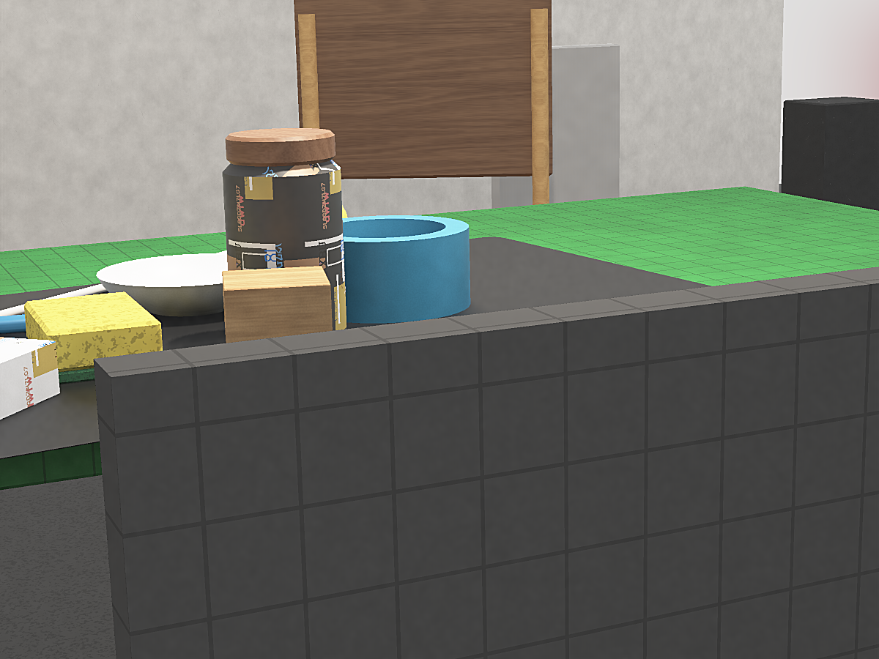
closer one? the bowl near [171, 275] / the sponge near [91, 330]
A: the sponge B: the bowl

A

Guess how far the point at [209, 116] is from the lens.
A: 1970 mm B: 9211 mm C: 4259 mm D: 19918 mm

C

Can you tell how far the jar near [286, 205] is from the camera?
A: 373 mm B: 792 mm C: 1681 mm

B

The point at [377, 230] or the point at [236, 119]: which one is farther away from the camera?
A: the point at [236, 119] B: the point at [377, 230]

A

The point at [10, 640] is how far from the camera?
A: 2073 mm B: 538 mm C: 1056 mm D: 4069 mm

A

Next, the distance between the sponge near [91, 330] and the jar near [286, 205].
A: 224 mm B: 794 mm C: 422 mm D: 119 mm

D

whats closer to the camera the point at [423, 206] or the point at [251, 131]
A: the point at [423, 206] B: the point at [251, 131]

B

